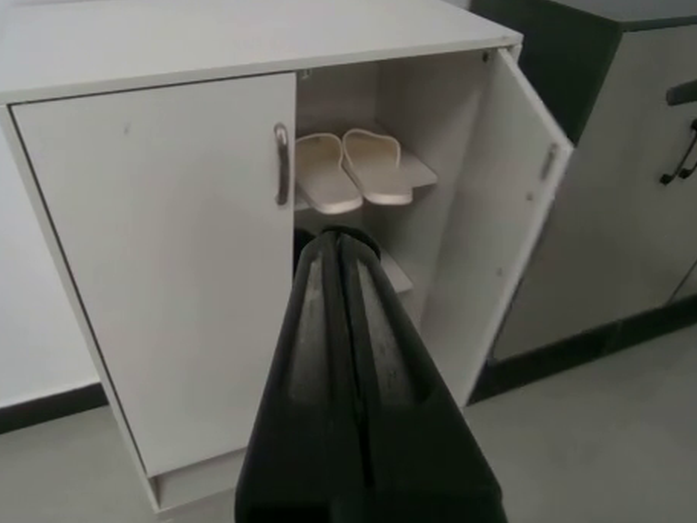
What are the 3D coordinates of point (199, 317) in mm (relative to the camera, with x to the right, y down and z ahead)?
(-181, 68, 591)

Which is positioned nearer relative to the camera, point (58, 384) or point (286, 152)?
point (286, 152)

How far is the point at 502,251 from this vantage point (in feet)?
2.099

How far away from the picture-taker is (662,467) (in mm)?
1119

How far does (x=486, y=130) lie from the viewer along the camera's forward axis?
2.000 feet

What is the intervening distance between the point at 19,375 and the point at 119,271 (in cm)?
57.8

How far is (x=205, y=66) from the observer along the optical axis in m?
0.414

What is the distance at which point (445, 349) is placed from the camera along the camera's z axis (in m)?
0.814

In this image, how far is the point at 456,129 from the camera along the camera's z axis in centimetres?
66.4

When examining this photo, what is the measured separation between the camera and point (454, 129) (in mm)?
668

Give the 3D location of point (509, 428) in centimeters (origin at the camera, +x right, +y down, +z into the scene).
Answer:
(34.4, 36.3, 111.1)

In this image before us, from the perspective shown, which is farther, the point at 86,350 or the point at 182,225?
the point at 86,350

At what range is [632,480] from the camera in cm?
108.5

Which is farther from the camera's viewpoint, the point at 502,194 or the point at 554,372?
the point at 554,372

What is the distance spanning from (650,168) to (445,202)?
0.346 metres

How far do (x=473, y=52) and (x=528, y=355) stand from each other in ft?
2.337

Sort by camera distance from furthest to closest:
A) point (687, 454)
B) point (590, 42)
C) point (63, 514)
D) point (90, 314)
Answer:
point (687, 454) > point (63, 514) > point (590, 42) > point (90, 314)

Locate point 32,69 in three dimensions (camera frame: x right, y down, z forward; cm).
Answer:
(-26.0, -15.8, 38.8)

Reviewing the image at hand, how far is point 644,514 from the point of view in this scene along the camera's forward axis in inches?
40.88

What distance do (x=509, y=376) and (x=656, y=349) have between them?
47.1 cm

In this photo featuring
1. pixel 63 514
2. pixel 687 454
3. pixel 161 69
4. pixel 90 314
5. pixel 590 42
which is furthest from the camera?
pixel 687 454

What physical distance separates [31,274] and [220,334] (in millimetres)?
382

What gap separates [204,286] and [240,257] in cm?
5.5
